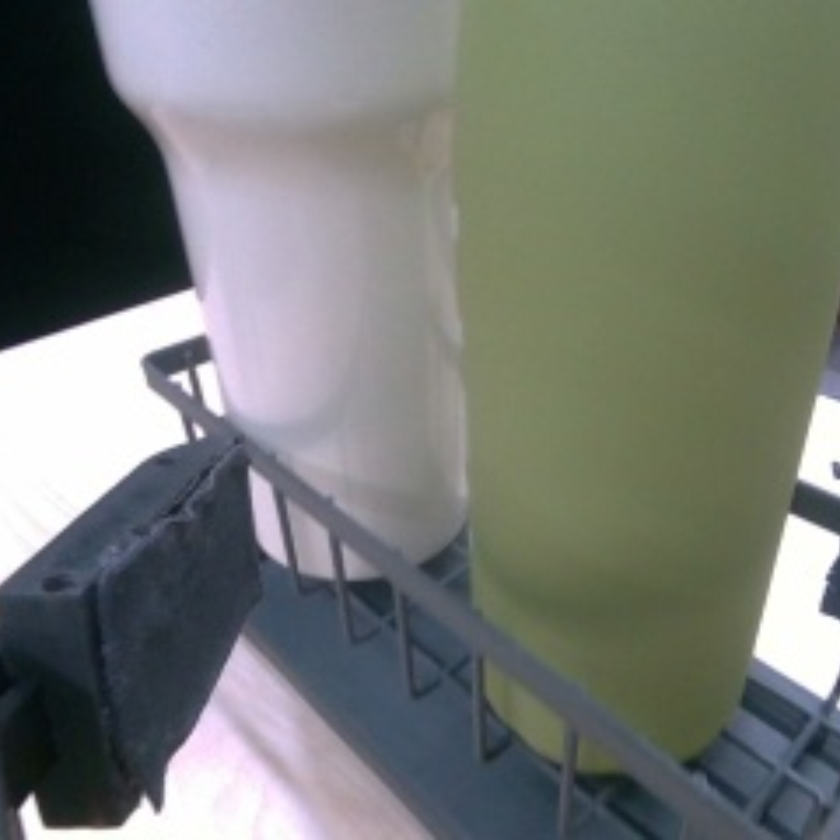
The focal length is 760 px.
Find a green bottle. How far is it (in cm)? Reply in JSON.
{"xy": [656, 351], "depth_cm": 11.7}
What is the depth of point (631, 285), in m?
0.11
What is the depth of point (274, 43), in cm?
14.6
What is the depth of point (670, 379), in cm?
11.9
